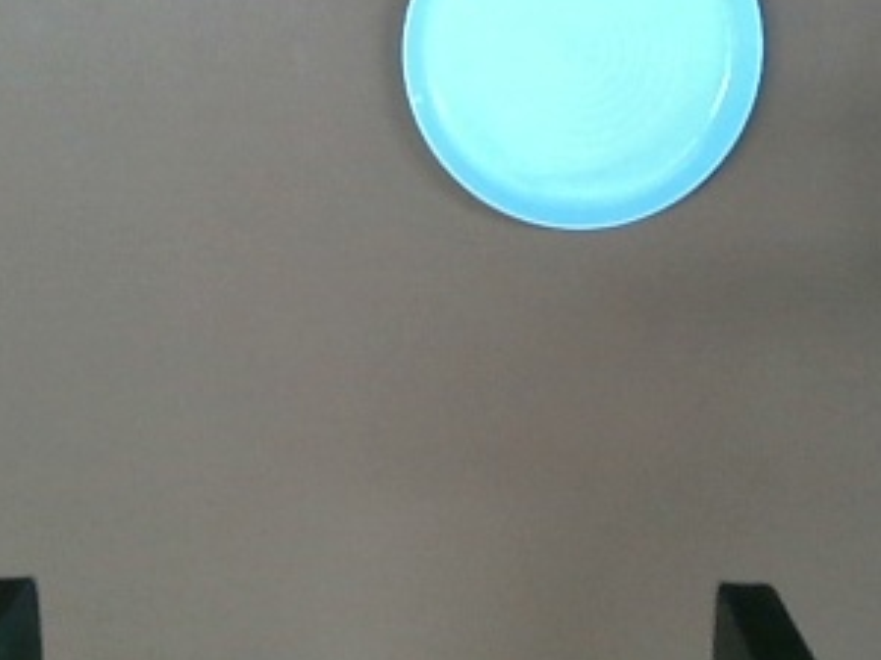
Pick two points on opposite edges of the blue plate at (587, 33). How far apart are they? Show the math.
True span ≈ 18.4 cm
Opposite edges: (405, 48), (761, 48)
Span in pixels = 761 - 405 = 356 px
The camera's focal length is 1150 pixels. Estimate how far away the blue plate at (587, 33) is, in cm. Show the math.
Depth = focal length * true span / span in pixels = 1150 * 18.4 / 356 = 59.4 cm
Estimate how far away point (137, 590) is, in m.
0.681
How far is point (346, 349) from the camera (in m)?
0.646
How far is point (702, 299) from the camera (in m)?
0.632
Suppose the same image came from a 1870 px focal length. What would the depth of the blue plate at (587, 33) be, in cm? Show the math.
Depth = focal length * true span / span in pixels = 1870 * 18.4 / 356 = 96.7 cm
